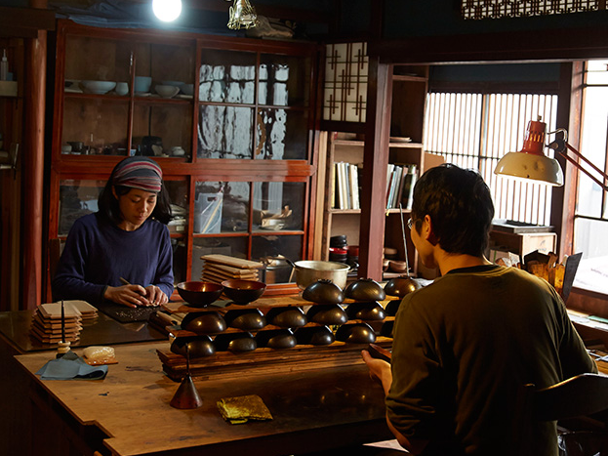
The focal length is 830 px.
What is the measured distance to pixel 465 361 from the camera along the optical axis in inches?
79.6

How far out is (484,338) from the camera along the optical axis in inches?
78.6

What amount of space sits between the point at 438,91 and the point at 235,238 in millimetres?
2038

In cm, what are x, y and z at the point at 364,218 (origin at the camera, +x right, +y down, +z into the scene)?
(45, -7, 620)

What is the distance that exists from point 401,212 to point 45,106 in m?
2.78

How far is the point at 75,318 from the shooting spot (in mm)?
3049

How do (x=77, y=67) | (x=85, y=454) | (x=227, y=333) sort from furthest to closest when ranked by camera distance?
(x=77, y=67)
(x=227, y=333)
(x=85, y=454)

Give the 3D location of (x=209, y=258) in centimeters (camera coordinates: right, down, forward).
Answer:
(-45, 14, 397)

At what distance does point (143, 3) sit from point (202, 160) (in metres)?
1.18

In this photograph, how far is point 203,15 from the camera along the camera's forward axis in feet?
20.6

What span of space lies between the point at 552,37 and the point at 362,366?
99.5 inches

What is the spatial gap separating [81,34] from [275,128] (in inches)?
63.6

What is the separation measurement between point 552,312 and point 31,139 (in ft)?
13.8

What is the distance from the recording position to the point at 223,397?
2.58 m

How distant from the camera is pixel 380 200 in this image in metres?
6.17

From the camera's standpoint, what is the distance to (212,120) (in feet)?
20.1

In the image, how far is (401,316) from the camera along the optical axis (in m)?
2.15

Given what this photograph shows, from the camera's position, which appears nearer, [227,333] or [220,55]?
[227,333]

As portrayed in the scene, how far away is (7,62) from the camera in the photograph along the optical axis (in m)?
5.71

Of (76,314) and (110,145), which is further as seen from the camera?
(110,145)

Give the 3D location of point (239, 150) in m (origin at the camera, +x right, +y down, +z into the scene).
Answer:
(-0.48, -0.58, 6.26)

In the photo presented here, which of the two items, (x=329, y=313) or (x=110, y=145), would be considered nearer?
(x=329, y=313)

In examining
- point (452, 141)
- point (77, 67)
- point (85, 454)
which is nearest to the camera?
point (85, 454)
